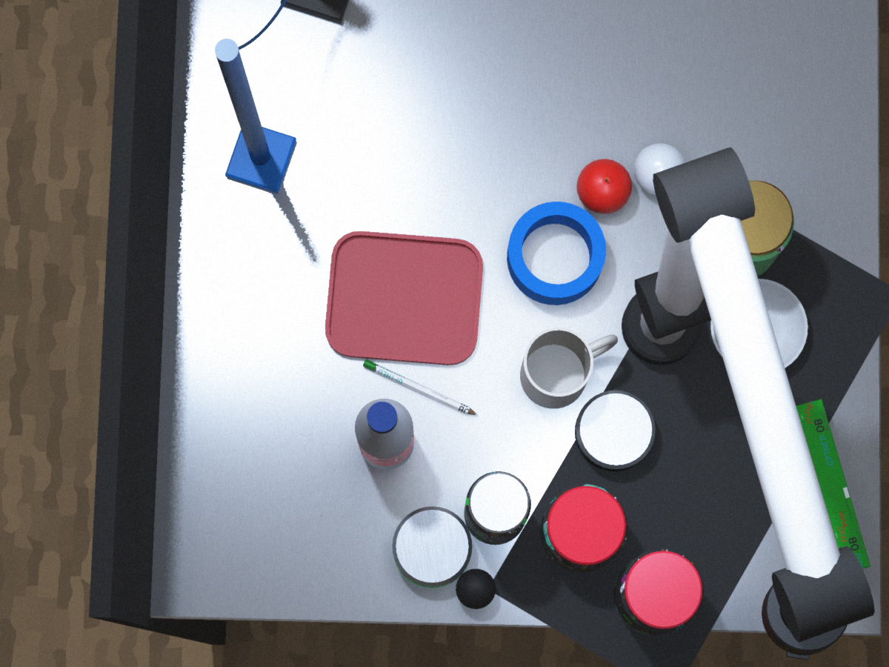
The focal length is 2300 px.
For pixel (607, 493) versus pixel (873, 642), closer to the camera is pixel (607, 493).
The estimated depth of the ball at (475, 588) from the camera is two hundred forty-two centimetres.
Seen from the camera, pixel (724, 427) lies at a depth of two hundred forty-nine centimetres.
In camera coordinates, the tray at (404, 298) has a depth of two hundred fifty-one centimetres.
Pixel (464, 336) lies at a distance from pixel (607, 493) of about twenty-five centimetres.
Looking through the camera, pixel (293, 239) is about two hundred fifty-two centimetres away.
